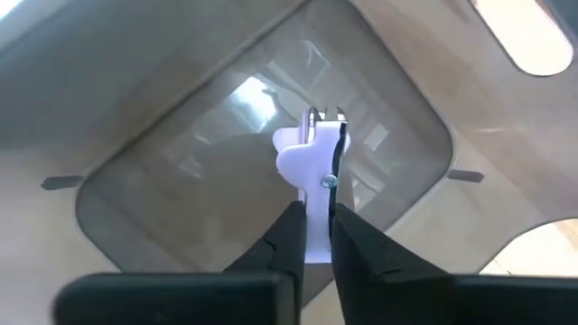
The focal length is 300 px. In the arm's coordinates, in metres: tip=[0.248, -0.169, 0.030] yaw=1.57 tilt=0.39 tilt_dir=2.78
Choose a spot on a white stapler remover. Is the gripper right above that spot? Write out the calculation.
White stapler remover: at (307, 167)
Spot straight below the gripper: (298, 200)
Gap right in the picture ≈ -0.005 m (measured parallel to the ground, though from here the point appears right of the landing spot)
Gap up in the picture ≈ 0.017 m
Picture right, in the arm's axes = (cos(yaw), sin(yaw)) = (cos(1.57), sin(1.57)) = (0.001, 1.000)
Picture up, in the arm's axes = (-sin(yaw), cos(yaw)) = (-1.000, 0.001)
Move = gap right · picture right + gap up · picture up = -0.005 · (0.001, 1.000) + 0.017 · (-1.000, 0.001) = (-0.017, -0.005) m
Goal = tip + move = (0.248, -0.169) + (-0.017, -0.005) = (0.231, -0.174) m
Distance to move = √((-0.017)² + (-0.005)²) = 0.018 m
Lined up (within 0.02 m)? 0.018 < 0.02, so yes
